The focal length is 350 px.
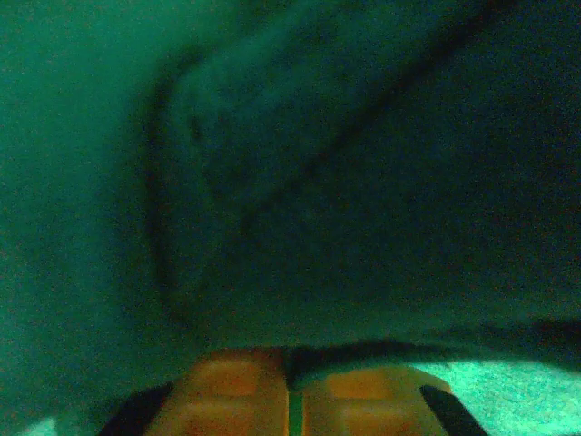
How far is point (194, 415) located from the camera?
0.057m

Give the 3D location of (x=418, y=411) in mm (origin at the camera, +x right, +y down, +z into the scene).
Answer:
(20, 31, 55)

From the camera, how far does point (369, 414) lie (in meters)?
0.057

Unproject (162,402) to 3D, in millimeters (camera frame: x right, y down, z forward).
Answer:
(-21, 31, 58)

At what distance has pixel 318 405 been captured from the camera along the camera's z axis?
5.7 cm

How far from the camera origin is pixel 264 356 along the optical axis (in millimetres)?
73

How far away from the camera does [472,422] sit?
53 millimetres

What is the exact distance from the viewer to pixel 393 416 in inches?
2.24

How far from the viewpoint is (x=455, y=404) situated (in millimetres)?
58

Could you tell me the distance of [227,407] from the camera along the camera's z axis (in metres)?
0.058

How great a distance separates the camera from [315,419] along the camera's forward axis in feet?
0.177

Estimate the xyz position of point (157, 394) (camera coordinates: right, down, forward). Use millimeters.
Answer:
(-23, 30, 60)
